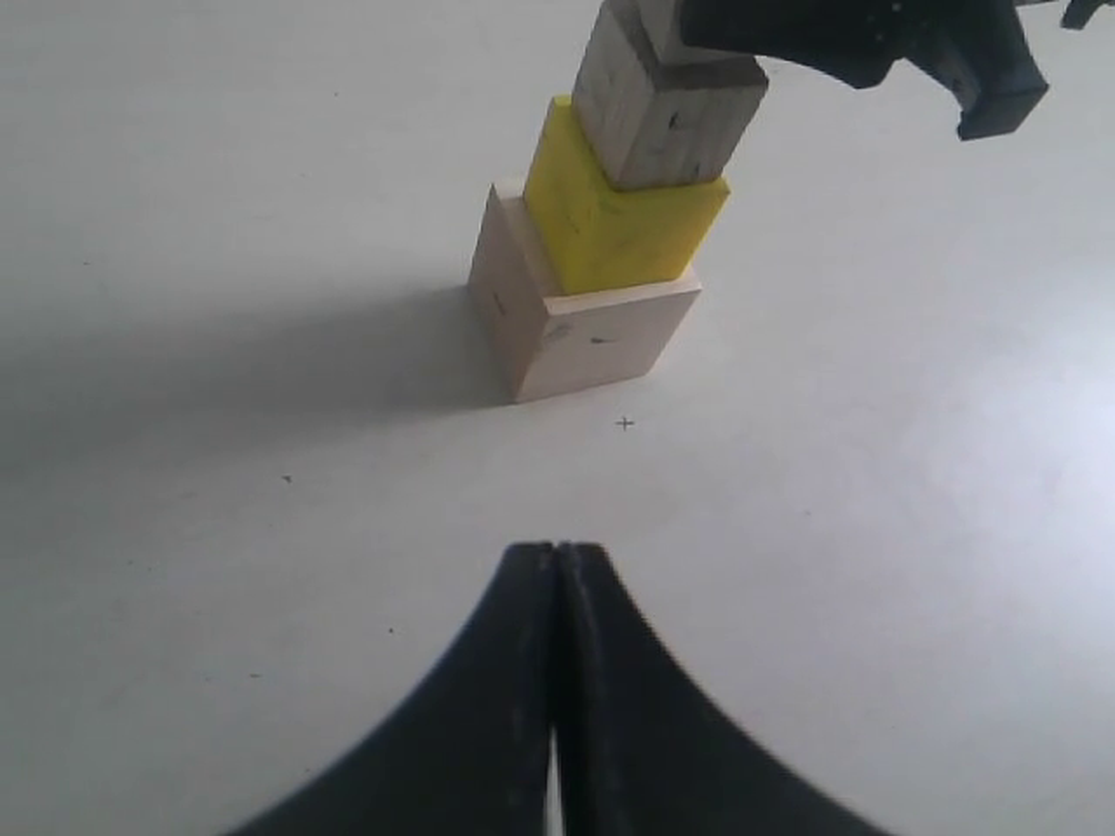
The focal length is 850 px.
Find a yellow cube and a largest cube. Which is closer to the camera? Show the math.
Yellow cube: at (610, 239), depth ≈ 35.3 cm
Largest cube: at (560, 343), depth ≈ 39.6 cm
Depths: 35.3 < 39.6
Answer: yellow cube
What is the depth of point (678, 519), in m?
0.421
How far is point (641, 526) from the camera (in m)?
0.415
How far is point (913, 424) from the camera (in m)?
0.489
